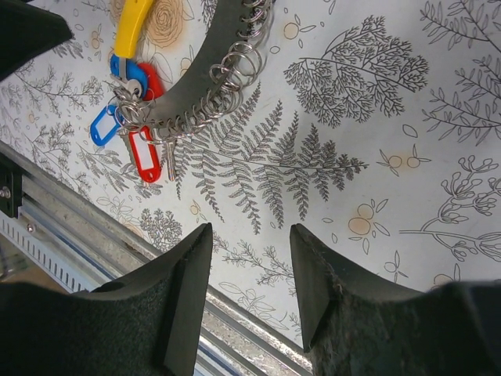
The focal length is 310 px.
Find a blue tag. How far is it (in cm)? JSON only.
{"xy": [105, 124], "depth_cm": 26.6}
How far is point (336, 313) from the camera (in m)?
0.067
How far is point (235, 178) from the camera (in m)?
0.218
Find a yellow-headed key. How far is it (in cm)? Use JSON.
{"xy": [135, 12], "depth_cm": 20.9}
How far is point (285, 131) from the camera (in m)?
0.193
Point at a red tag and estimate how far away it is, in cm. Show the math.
Position in the image: (155, 90)
Endpoints: (148, 64), (154, 98)
Size in pixels = sqrt((154 - 148)^2 + (98 - 64)^2) = 35 px
Real size ≈ 2.6 cm
Distance = focal length * real size / size in pixels = 310 * 2.6 / 35 = 23.0 cm
